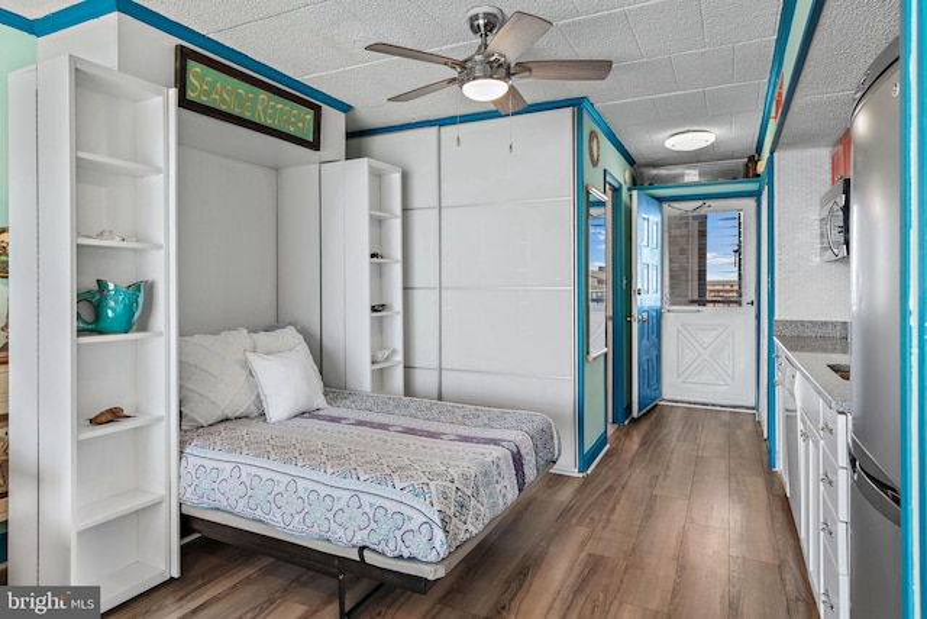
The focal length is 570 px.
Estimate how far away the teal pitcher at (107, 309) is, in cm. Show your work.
Endpoints: (76, 301), (144, 301)
Actual size ≈ 27.5 cm
Size in the image = 144 − 76 = 68 px
Depth = focal length × actual size / size in the image = 570 × 27.5 / 68 = 230.5 cm
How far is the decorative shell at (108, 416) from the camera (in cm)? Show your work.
Endpoints: (88, 421), (125, 411)
Actual size ≈ 15.5 cm
Size in the image = √((125 − 88)² + (421 − 411)²) = 38 px
Depth = focal length × actual size / size in the image = 570 × 15.5 / 38 = 232.5 cm
